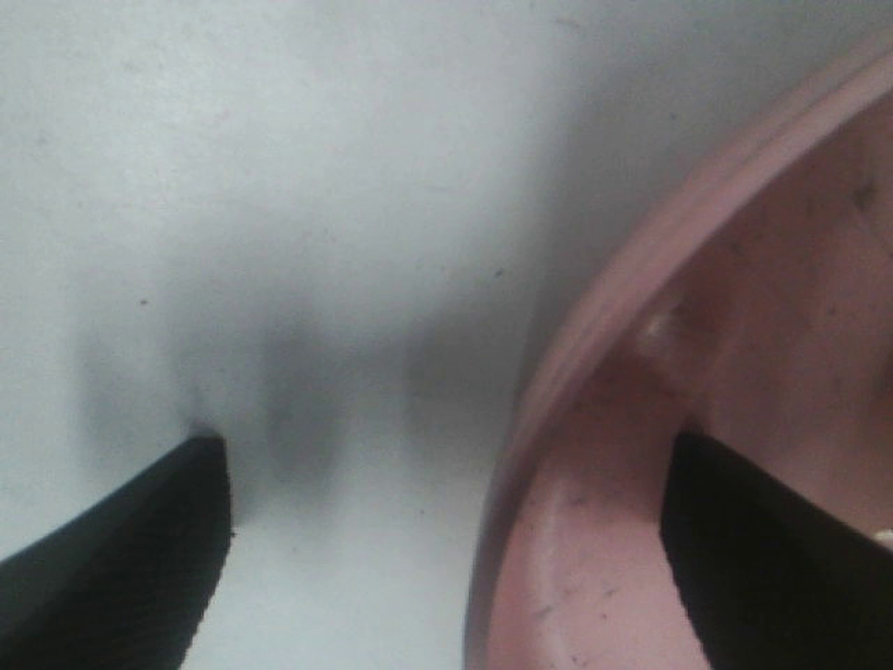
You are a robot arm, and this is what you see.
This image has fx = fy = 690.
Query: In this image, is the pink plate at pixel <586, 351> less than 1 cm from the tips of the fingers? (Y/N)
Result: N.
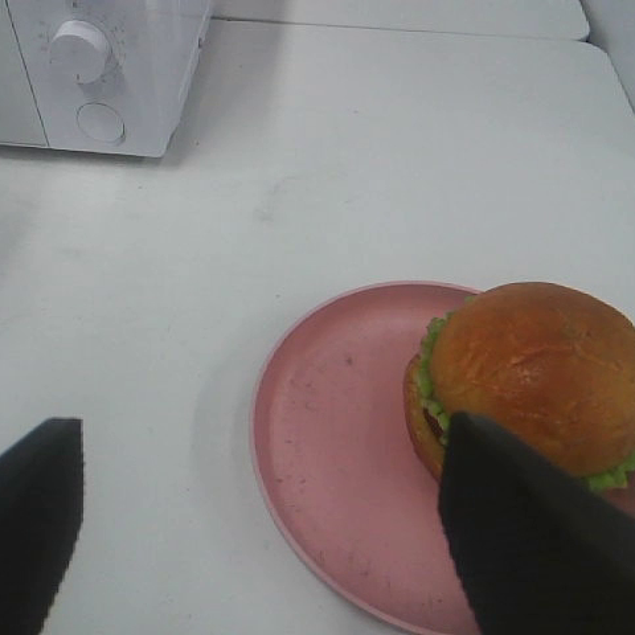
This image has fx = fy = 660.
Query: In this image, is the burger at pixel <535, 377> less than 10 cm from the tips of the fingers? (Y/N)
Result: N.
